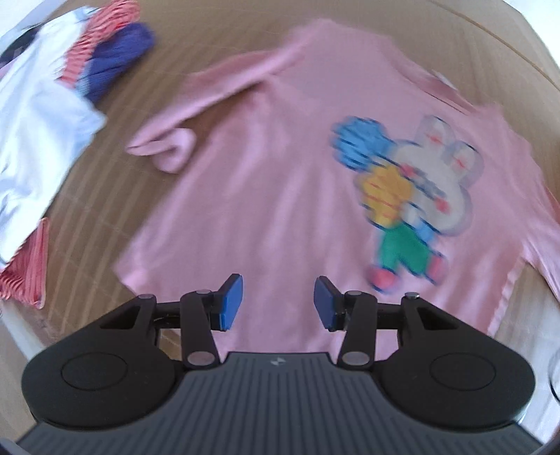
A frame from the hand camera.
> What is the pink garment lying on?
A brown surface
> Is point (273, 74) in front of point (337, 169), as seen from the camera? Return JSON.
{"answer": false}
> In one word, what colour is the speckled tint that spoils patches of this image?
Purple
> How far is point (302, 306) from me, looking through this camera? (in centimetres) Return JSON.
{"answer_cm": 22.4}
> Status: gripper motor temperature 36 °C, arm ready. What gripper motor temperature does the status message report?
The gripper motor temperature is 36 °C.
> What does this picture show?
A pink long-sleeved top with a colourful print lies spread out on a brown surface, with a black gripper at the bottom of the view and other fabric at the left.
